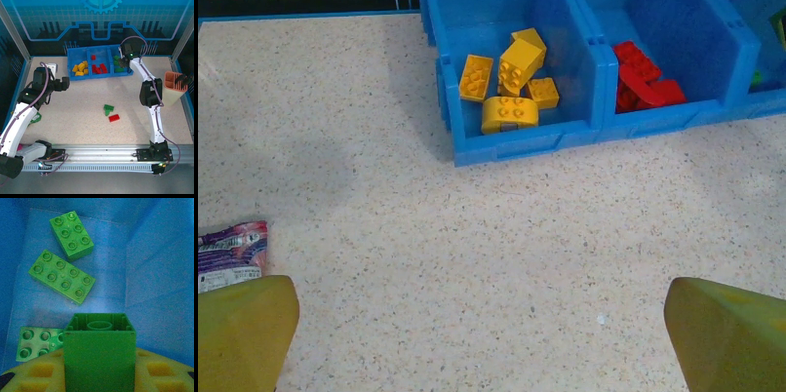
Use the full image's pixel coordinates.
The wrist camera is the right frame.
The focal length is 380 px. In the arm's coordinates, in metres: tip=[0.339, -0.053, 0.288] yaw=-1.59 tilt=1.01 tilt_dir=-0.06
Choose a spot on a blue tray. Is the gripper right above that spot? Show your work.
Blue tray: pixel (522, 141)
Spot straight below the gripper: (459, 357)
Gap right in the image ≈ 0.056 m
Gap up in the image ≈ 0.190 m
Image right, in the arm's axes = (cos(yaw), sin(yaw)) = (cos(-1.59), sin(-1.59)) = (-0.019, -1.000)
Image up, in the arm's axes = (-sin(yaw), cos(yaw)) = (1.000, -0.019)
Move = gap right * image right + gap up * image up = 0.056 * (-0.019, -1.000) + 0.190 * (1.000, -0.019) = (0.189, -0.060) m
New position = tip + move = (0.339, -0.053) + (0.189, -0.060) = (0.528, -0.113) m
Distance to move = sqrt(0.189^2 + (-0.060)^2) = 0.198 m
Lined up (within 0.02 m)? 0.198 >= 0.02, so no
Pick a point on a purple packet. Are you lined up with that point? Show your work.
Purple packet: pixel (215, 256)
Spot straight below the gripper: (459, 357)
Gap right in the image ≈ -0.220 m
Gap up in the image ≈ 0.075 m
Image right, in the arm's axes = (cos(yaw), sin(yaw)) = (cos(-1.59), sin(-1.59)) = (-0.019, -1.000)
Image up, in the arm's axes = (-sin(yaw), cos(yaw)) = (1.000, -0.019)
Move = gap right * image right + gap up * image up = -0.220 * (-0.019, -1.000) + 0.075 * (1.000, -0.019) = (0.079, 0.219) m
New position = tip + move = (0.339, -0.053) + (0.079, 0.219) = (0.418, 0.166) m
Distance to move = sqrt(0.079^2 + 0.219^2) = 0.233 m
Lined up (within 0.02 m)? 0.233 >= 0.02, so no
